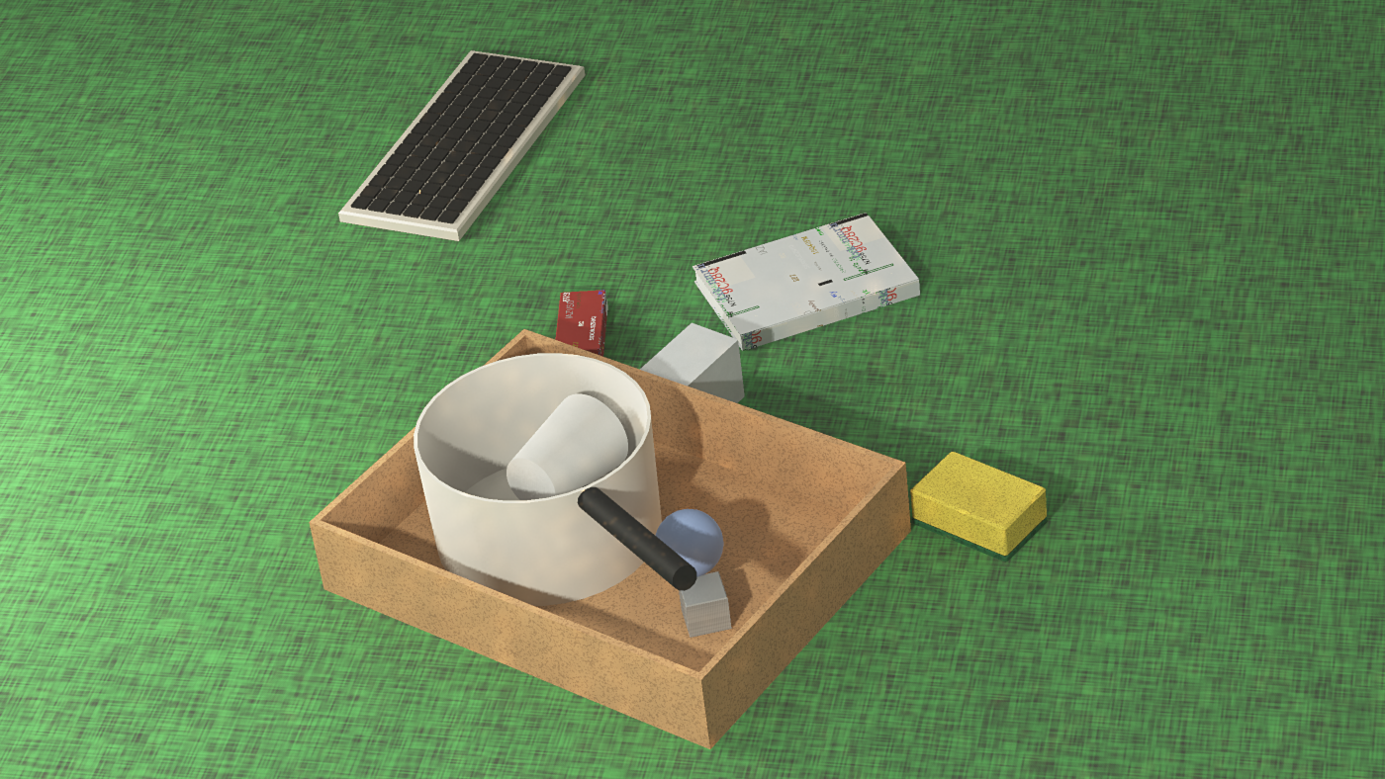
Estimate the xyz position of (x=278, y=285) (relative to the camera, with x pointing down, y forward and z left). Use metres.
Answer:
(-0.100, 3.205, 0.396)

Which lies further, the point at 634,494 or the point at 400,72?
the point at 400,72

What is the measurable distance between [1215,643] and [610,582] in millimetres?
503

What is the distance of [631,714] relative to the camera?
268.1 centimetres

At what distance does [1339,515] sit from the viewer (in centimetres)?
279.0

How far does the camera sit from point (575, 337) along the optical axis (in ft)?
10.024

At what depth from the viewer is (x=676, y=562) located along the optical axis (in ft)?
8.534

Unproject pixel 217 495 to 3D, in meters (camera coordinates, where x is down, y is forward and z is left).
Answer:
(0.094, 2.960, 0.420)

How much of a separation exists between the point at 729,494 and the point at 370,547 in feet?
1.061

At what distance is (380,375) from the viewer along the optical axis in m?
3.076

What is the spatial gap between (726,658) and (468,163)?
2.778ft

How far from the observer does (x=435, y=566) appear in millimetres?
2738

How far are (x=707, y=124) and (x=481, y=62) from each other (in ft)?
0.865

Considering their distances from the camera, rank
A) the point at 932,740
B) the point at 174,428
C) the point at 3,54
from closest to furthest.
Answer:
the point at 932,740
the point at 174,428
the point at 3,54

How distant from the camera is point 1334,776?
2554 mm

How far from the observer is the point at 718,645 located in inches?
107.72

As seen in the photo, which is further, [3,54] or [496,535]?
[3,54]
